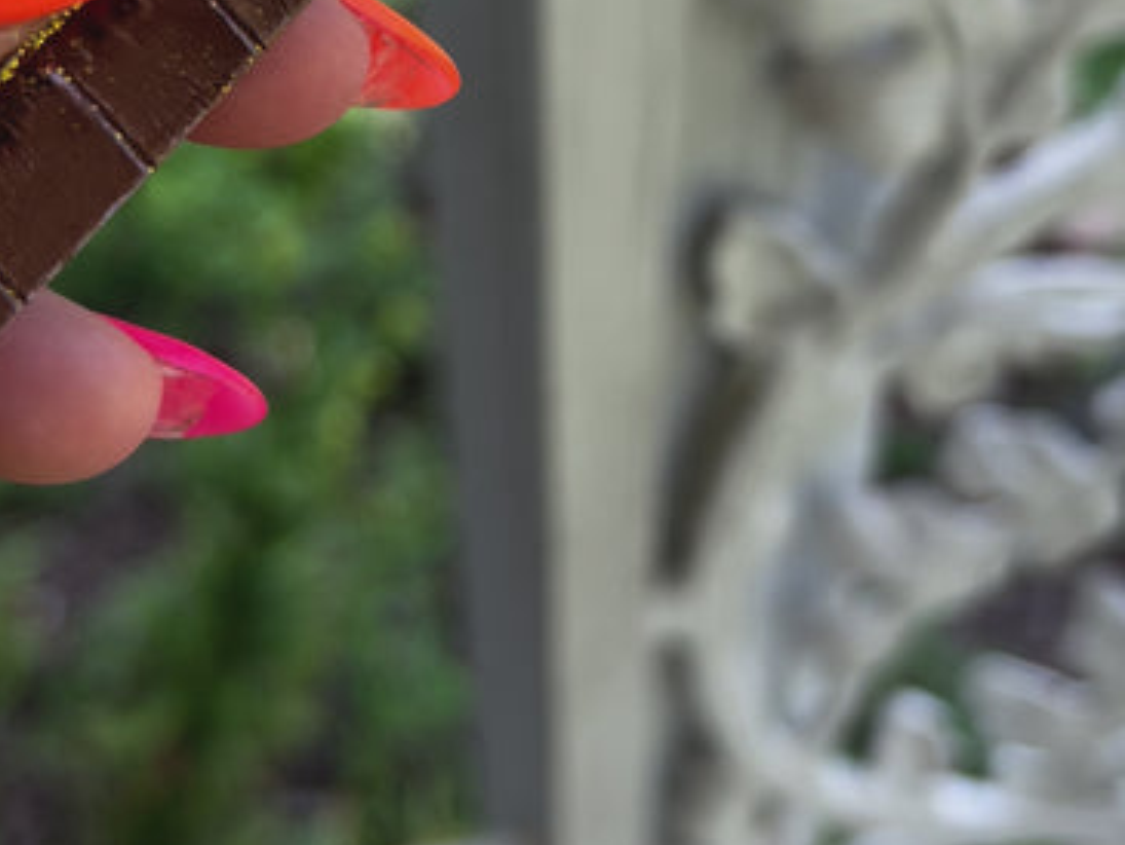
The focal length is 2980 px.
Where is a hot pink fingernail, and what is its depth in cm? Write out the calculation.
Location: (195, 390)
Edge pixels: (109, 316), (245, 430)
Size in pixels = √((245 - 109)² + (430 - 316)²) = 177 px
Physical size ≈ 1.4 cm
Depth = focal length × physical size / size in pixels = 2980 × 1.4 / 177 = 23.6 cm
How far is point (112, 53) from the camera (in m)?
0.203
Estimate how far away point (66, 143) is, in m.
0.202
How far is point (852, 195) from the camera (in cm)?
31.3
